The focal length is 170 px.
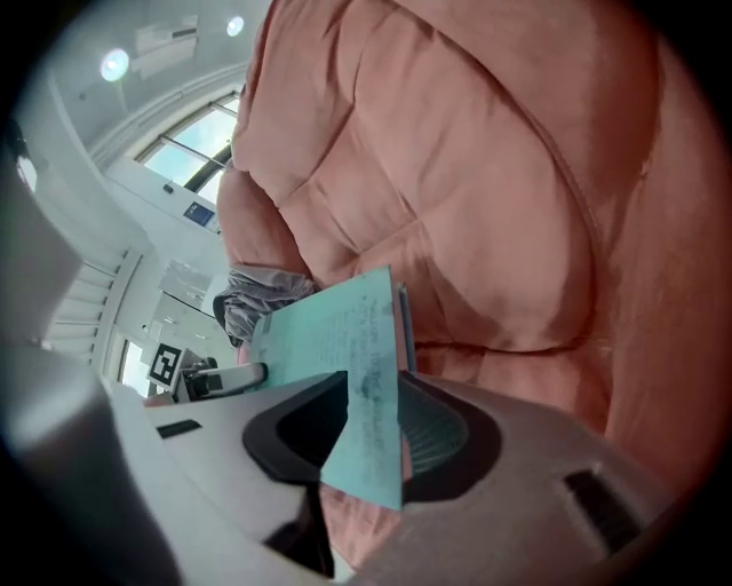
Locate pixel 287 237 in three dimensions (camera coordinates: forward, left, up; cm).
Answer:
(33.1, 16.8, 10.4)

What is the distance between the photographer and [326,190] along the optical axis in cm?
23.5

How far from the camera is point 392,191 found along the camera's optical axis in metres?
0.184

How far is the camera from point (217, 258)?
210.7 cm

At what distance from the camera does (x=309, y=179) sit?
0.243m

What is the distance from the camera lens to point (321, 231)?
272 millimetres

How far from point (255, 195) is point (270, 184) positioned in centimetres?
6.4

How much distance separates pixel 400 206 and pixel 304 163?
0.567 ft

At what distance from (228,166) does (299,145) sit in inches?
11.72

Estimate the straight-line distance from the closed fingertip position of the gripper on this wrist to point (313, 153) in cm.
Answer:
28.0

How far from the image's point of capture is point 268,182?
0.278 m

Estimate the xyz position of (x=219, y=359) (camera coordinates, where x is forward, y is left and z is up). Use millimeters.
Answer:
(1652, 1864, -902)

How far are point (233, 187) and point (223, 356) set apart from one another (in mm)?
2332

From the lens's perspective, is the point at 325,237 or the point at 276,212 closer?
the point at 325,237

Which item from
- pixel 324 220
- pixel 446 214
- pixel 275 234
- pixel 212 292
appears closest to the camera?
pixel 446 214

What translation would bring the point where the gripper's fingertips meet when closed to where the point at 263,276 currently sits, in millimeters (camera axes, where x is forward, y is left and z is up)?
(201, 199, 75)

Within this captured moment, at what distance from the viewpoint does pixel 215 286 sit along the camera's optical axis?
68.83 inches

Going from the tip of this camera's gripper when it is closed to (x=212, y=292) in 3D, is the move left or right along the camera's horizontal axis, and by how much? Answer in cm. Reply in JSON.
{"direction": "left", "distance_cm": 194.4}

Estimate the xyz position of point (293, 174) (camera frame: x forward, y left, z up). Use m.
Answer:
(0.246, 0.127, 0.191)

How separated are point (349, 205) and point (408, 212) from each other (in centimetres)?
8.5

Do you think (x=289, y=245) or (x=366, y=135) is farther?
(x=289, y=245)

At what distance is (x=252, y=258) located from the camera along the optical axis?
0.326 metres

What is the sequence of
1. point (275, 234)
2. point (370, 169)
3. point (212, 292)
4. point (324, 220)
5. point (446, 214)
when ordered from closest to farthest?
point (446, 214), point (370, 169), point (324, 220), point (275, 234), point (212, 292)

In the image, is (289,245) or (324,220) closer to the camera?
(324,220)

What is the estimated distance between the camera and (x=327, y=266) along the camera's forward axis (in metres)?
0.294

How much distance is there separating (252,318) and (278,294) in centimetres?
8.0
